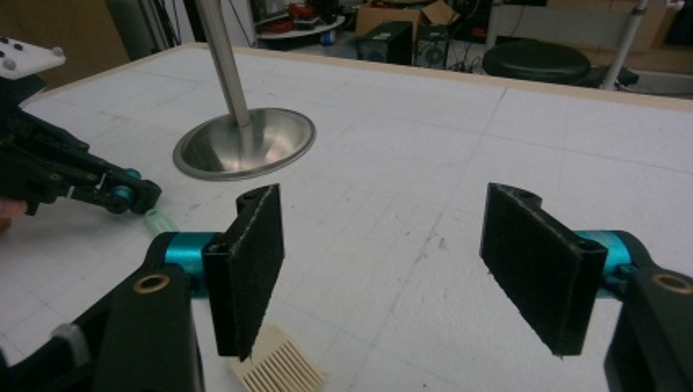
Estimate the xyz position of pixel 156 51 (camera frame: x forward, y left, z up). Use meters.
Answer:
(2.098, 1.129, 0.857)

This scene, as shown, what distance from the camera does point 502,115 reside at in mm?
386

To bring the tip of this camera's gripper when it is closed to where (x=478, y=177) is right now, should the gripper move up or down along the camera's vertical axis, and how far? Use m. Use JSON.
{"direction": "up", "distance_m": 0.022}

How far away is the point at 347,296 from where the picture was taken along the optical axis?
215 millimetres

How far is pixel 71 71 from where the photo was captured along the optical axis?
1.67 metres

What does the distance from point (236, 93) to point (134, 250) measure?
16.8 centimetres

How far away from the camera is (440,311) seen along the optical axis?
0.20 m

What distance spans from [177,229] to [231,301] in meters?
0.23

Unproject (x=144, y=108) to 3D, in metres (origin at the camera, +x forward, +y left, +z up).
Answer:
(0.467, 0.266, 0.115)

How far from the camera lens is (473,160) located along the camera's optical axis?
0.32 m

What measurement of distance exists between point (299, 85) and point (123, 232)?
305 mm

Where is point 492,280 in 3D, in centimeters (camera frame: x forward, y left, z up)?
(21.7, -9.0, -5.2)

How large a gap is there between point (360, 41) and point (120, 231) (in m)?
1.74

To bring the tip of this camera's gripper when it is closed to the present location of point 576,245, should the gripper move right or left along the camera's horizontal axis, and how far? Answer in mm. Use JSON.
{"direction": "right", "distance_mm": 36}

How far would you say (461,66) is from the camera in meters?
2.14

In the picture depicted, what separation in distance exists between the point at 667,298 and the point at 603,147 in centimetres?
33.1

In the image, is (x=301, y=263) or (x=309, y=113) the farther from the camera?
(x=309, y=113)

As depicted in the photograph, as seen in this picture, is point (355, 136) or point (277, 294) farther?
point (355, 136)

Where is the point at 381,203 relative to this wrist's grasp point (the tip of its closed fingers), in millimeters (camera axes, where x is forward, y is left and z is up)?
(169, -19, 0)

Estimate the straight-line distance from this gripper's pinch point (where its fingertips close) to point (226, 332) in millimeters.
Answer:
56

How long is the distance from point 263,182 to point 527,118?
0.28m

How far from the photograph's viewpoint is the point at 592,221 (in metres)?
0.25

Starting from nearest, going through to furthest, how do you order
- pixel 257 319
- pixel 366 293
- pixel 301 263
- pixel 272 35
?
pixel 257 319, pixel 366 293, pixel 301 263, pixel 272 35

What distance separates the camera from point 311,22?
9.858ft

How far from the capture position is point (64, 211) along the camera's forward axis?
0.30 meters

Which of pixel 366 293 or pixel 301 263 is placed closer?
pixel 366 293

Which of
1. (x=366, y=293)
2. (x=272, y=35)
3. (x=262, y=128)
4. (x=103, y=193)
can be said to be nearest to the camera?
(x=366, y=293)
